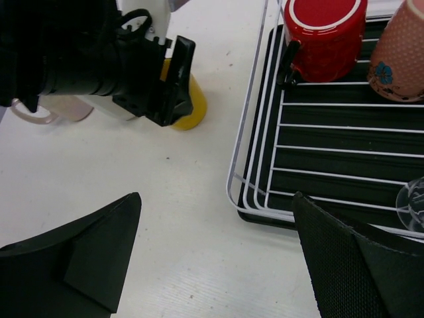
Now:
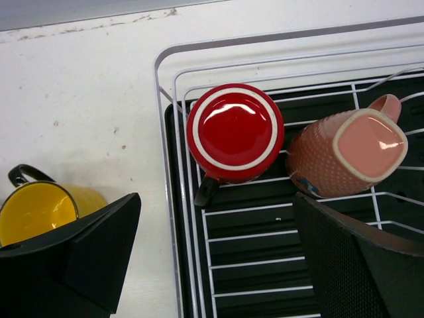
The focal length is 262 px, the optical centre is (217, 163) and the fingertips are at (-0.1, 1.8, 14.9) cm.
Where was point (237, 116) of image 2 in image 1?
out of view
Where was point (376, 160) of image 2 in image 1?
out of view
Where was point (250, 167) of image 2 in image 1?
[331, 27]
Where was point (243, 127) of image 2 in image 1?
out of view
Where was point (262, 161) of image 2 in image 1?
[345, 21]
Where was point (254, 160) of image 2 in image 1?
[337, 21]
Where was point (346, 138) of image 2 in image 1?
out of view
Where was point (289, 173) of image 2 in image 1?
[368, 76]
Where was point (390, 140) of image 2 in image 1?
out of view
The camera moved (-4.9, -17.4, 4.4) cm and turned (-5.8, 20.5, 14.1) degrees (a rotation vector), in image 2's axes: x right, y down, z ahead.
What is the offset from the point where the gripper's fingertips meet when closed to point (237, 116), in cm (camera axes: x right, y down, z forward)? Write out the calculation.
In image 1: out of view, so can't triangulate
Depth ≈ 21.7 cm
Right of the camera = (x - centre x) × depth / focal length = (237 - 217) × 21.7 / 262 = 1.7 cm
Down from the camera = (y - centre y) × depth / focal length = (116 - 163) × 21.7 / 262 = -3.9 cm
From the fingertips = (right, down, depth) - fingertips = (1.7, -3.9, 21.7) - (-0.1, 1.8, 14.9) = (1.8, -5.7, 6.8) cm
Between the fingers? no
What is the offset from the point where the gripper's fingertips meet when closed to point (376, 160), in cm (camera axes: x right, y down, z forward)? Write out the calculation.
In image 1: out of view, so can't triangulate
Depth ≈ 18.7 cm
Right of the camera ≈ 11.5 cm
Down from the camera ≈ -0.2 cm
From the fingertips = (right, down, depth) - fingertips = (11.5, -0.2, 18.7) - (-0.1, 1.8, 14.9) = (11.6, -2.0, 3.8) cm
Between the fingers? no
